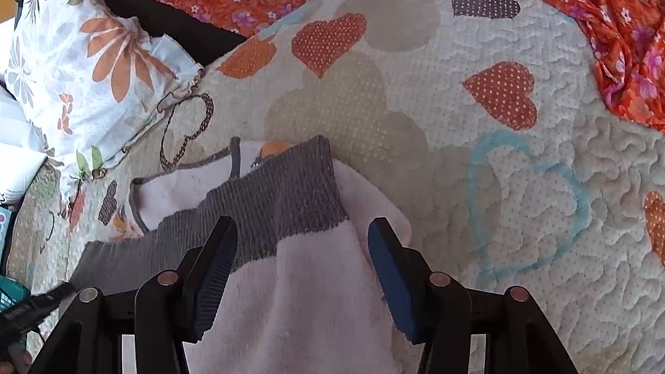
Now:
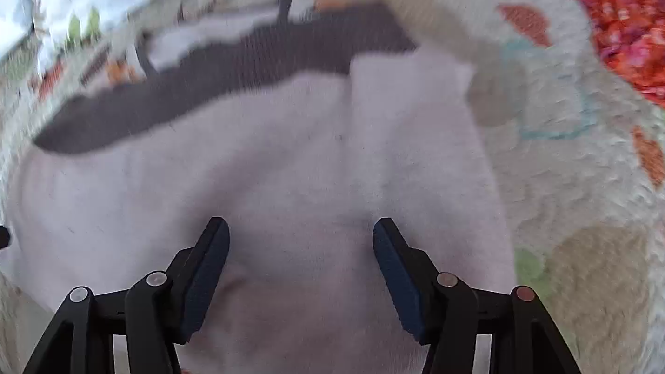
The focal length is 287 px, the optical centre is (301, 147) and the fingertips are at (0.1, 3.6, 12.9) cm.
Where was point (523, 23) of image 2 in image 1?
[500, 98]
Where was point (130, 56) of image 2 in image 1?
[127, 211]
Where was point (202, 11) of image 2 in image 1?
[178, 153]
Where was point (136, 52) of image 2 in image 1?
[131, 206]
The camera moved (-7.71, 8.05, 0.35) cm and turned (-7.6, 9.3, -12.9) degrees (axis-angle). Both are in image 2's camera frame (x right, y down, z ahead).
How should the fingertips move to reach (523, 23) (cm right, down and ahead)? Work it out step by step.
In image 1: (500, 98)
Lens distortion: too large to triangulate
Estimated depth ≈ 17.8 cm
Right of the camera ≈ 19.6 cm
Down from the camera ≈ -10.9 cm
Offset = (right, down, depth) - fingertips = (19.6, -10.9, 17.8) - (0.1, 3.6, 12.9) = (19.5, -14.5, 4.9) cm
Would the fingertips close on that exact spot? no
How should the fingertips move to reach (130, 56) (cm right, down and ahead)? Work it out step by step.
In image 1: (127, 211)
Lens distortion: too large to triangulate
Estimated depth ≈ 24.8 cm
Right of the camera ≈ -17.7 cm
Down from the camera ≈ -9.4 cm
Offset = (right, down, depth) - fingertips = (-17.7, -9.4, 24.8) - (0.1, 3.6, 12.9) = (-17.8, -13.0, 11.9) cm
Would the fingertips close on that exact spot? no
